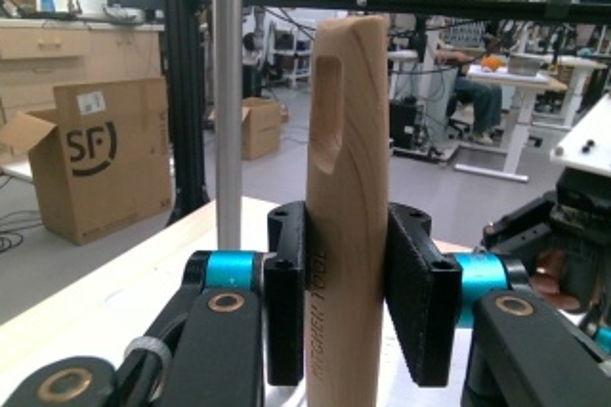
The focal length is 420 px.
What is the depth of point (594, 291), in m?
0.278
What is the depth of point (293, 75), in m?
5.259
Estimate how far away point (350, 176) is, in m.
0.088
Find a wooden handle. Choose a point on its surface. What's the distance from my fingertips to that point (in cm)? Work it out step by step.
Where the fingertips would meet: at (341, 245), depth ≈ 11.4 cm
Wooden handle: at (346, 180), depth ≈ 8.8 cm
Ahead = object depth - fingertip depth = 8.8 - 11.4 = -2.6 cm
Right of the fingertips ≈ -0.1 cm
Down from the fingertips ≈ -1.5 cm
Distance = √(ahead² + right² + down²) = √((-2.6)² + (-0.1)² + (-1.5)²) = 3.0 cm
